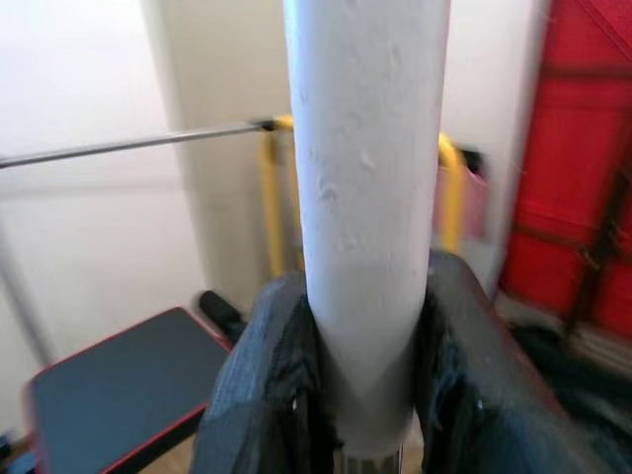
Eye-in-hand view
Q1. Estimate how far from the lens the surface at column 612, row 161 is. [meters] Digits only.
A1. 0.913

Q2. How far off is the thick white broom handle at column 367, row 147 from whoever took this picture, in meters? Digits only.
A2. 0.061

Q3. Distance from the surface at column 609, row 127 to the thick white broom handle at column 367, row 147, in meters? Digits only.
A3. 1.088

